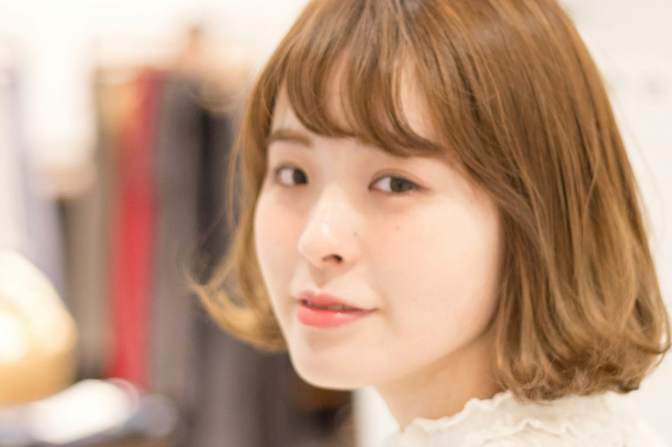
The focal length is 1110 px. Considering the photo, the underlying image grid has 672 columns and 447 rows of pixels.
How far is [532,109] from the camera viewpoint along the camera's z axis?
2.64ft

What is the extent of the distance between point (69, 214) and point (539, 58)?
140 inches

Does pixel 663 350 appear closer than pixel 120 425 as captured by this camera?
Yes

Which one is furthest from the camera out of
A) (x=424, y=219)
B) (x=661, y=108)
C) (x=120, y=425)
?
(x=120, y=425)

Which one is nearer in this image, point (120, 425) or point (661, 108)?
point (661, 108)

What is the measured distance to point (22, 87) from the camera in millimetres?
3706

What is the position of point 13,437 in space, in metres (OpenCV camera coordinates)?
(-0.80, 0.53, 2.84)

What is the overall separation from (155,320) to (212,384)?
0.31m

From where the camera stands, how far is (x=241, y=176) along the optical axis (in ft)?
3.58

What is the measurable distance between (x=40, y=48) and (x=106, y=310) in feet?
4.02

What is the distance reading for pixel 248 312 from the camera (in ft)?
3.59

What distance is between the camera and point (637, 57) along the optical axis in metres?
1.12

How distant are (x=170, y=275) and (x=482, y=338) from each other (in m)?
3.07

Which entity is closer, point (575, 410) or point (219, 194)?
point (575, 410)

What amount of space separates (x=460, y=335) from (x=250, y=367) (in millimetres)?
3164

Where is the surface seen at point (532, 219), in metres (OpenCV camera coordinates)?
(0.15, 0.00, 0.81)

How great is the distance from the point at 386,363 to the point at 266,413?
3.28 meters

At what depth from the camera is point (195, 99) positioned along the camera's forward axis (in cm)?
378

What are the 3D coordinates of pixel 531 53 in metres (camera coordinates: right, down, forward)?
(0.15, -0.13, 0.81)

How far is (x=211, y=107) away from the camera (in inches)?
149

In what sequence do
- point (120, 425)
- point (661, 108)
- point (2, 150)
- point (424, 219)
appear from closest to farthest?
point (424, 219), point (661, 108), point (120, 425), point (2, 150)

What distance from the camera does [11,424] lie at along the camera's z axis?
9.63ft

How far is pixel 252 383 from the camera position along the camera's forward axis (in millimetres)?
3946
